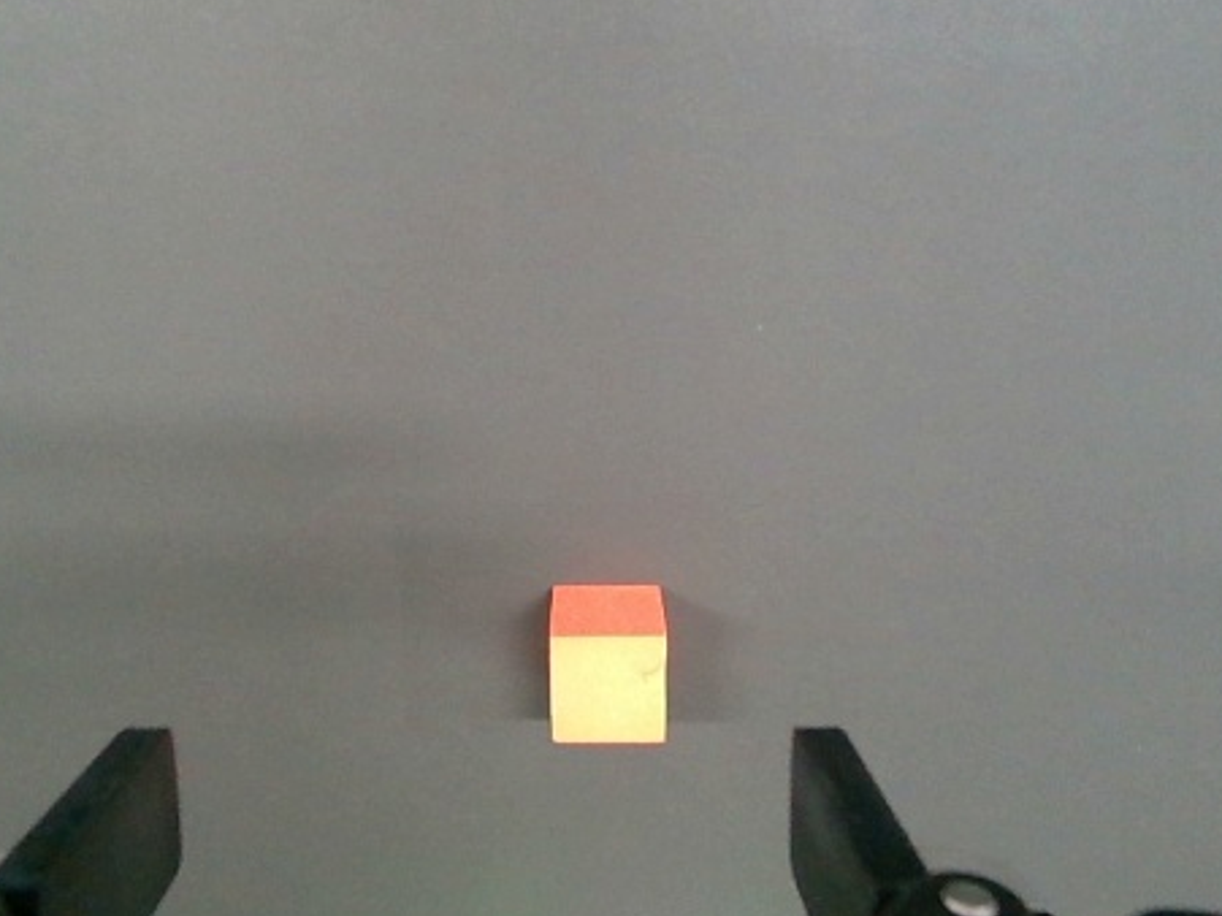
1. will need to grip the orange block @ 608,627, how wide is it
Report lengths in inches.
About 2.3 in, judging by the image.
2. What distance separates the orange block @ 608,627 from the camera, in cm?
Approximately 54.7 cm.
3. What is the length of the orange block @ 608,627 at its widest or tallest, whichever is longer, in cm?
Looks like 8.2 cm.
